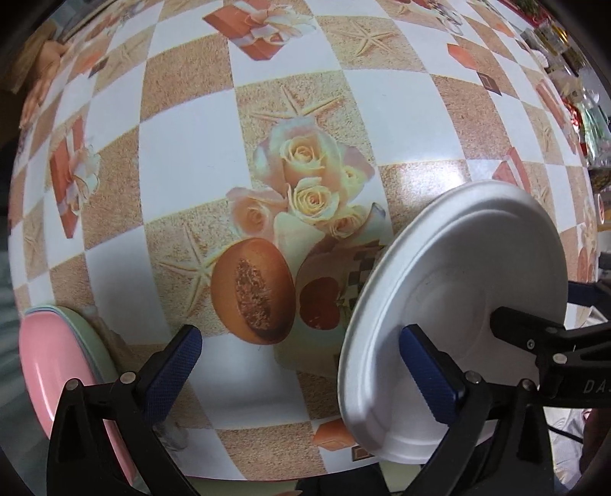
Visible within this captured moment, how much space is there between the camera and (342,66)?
0.105 m

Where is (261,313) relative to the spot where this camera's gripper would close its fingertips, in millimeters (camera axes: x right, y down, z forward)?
(-19, -8, -16)

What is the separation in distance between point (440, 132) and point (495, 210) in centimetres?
7.2

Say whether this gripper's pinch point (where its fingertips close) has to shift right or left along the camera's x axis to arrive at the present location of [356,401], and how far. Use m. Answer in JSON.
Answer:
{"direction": "right", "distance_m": 0.020}

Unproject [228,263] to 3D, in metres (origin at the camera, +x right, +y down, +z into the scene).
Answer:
(-0.035, 0.002, 0.112)

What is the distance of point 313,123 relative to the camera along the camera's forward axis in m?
0.108

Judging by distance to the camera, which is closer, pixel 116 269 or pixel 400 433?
pixel 400 433

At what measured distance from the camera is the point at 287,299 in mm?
114

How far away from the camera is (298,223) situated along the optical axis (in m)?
0.112

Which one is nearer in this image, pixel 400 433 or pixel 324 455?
pixel 400 433

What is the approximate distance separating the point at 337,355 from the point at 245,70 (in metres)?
0.173

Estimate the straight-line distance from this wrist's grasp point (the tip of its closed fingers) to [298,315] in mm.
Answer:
17

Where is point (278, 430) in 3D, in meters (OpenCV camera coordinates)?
(-0.014, 0.107, 0.119)

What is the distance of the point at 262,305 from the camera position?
114mm

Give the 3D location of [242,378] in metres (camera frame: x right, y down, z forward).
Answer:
(-0.032, 0.066, 0.116)

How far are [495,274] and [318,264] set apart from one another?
10.2 cm

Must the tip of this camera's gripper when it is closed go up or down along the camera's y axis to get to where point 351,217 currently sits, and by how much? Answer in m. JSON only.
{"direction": "up", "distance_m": 0.056}

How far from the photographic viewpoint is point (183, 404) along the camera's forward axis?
4.59 inches

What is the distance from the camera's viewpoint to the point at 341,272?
114mm

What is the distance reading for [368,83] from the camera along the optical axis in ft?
0.348

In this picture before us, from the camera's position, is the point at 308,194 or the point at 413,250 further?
the point at 308,194

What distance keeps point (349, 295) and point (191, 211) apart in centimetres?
9.1

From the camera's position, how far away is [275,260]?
0.370 feet

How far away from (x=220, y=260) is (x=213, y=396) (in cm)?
8.2
